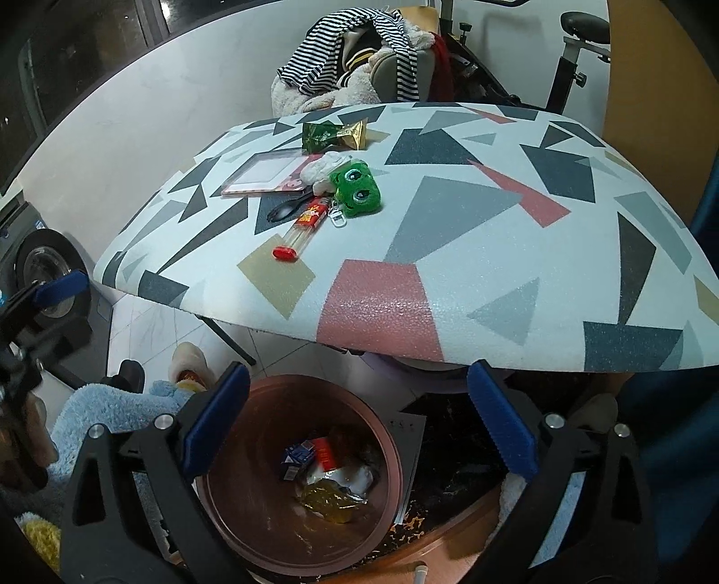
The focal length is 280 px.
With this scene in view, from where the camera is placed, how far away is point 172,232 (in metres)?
0.33

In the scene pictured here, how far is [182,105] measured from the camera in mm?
798

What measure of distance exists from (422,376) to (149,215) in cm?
59.7

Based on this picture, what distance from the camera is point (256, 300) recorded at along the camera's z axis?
21.2 cm

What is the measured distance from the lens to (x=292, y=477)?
0.40 metres

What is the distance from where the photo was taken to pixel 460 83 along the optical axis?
0.86 metres

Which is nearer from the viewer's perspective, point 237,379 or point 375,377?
point 237,379

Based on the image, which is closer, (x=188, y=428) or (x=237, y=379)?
(x=188, y=428)

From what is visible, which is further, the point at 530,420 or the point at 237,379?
the point at 237,379

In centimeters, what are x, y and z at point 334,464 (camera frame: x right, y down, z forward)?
(-4.1, 28.1, 37.6)

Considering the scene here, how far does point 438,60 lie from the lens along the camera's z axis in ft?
2.27

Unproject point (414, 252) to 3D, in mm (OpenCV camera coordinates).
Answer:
(42, -27, 208)

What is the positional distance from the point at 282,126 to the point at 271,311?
0.55 m

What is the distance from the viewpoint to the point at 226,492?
0.958 ft

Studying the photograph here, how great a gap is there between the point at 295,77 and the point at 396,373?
3.431 feet

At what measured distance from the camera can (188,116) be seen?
84.6 cm

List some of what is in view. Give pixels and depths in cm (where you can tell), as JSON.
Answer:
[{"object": "washing machine", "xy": [40, 270]}, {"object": "brown round bin", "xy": [269, 485], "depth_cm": 38.0}, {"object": "pink card", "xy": [265, 173], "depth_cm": 35.5}, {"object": "green frog toy", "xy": [357, 189], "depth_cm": 24.0}, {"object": "red cigarette pack", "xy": [325, 453], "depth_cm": 38.7}, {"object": "black plastic spoon", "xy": [287, 209], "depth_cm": 28.5}]

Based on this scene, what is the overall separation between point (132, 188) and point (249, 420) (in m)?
1.21
